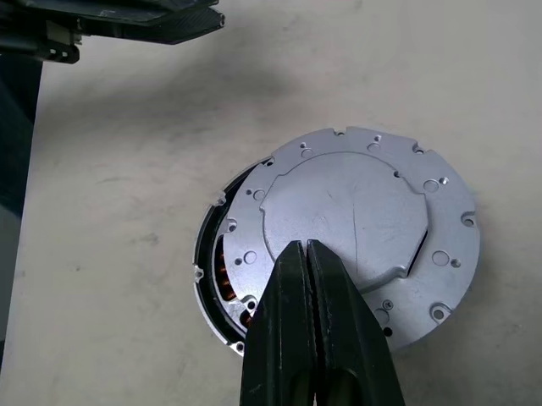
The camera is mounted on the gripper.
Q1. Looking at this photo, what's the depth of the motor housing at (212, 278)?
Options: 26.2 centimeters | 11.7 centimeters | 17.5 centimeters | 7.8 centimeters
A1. 11.7 centimeters

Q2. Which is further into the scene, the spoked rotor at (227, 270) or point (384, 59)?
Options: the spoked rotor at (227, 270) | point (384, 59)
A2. point (384, 59)

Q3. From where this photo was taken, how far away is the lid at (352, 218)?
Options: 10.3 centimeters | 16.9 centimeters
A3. 10.3 centimeters

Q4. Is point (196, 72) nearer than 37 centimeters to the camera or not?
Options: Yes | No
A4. Yes

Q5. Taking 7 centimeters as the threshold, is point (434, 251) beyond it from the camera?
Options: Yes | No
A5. Yes

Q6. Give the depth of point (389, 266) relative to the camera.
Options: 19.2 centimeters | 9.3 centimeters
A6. 9.3 centimeters

